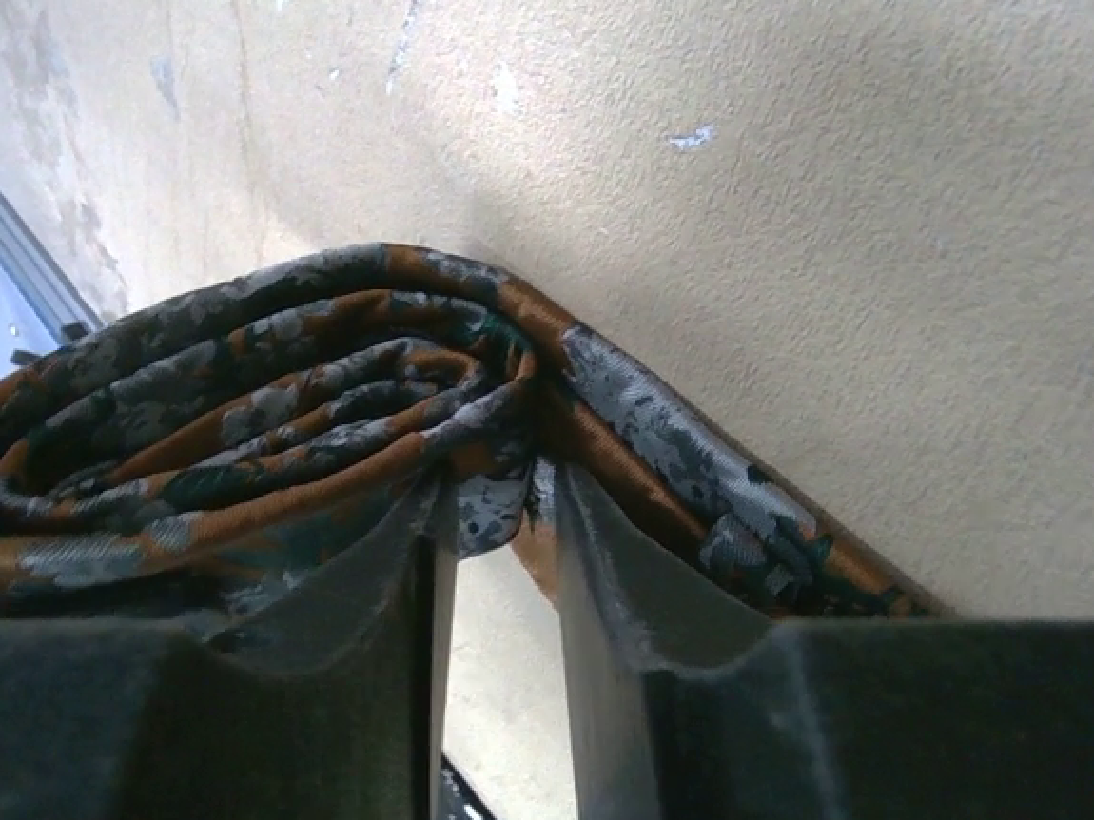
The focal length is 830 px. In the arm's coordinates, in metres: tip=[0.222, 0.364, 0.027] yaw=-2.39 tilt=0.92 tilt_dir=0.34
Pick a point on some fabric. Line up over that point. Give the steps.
Fabric: at (204, 446)
Where the gripper would land: (505, 478)
Gap right in the image ≈ -0.022 m
Gap up in the image ≈ 0.016 m
Image right, in the arm's axes = (cos(yaw), sin(yaw)) = (cos(-2.39), sin(-2.39)) = (-0.731, -0.683)
Image up, in the arm's axes = (-sin(yaw), cos(yaw)) = (0.683, -0.731)
Move = gap right · image right + gap up · image up = -0.022 · (-0.731, -0.683) + 0.016 · (0.683, -0.731) = (0.027, 0.003) m
Target = tip + move = (0.222, 0.364) + (0.027, 0.003) = (0.249, 0.367) m
Distance to move = √(0.027² + 0.003²) = 0.027 m
Lined up to begin with (within 0.02 m)? 0.027 ≥ 0.02, so no
